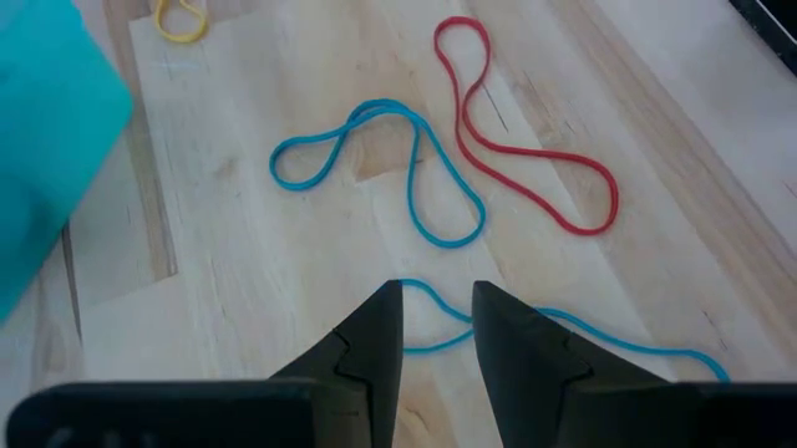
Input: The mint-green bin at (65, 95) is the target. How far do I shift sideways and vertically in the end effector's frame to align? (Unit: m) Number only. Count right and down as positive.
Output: [-0.149, -0.051]
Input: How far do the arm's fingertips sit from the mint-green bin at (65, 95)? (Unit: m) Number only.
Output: 0.174
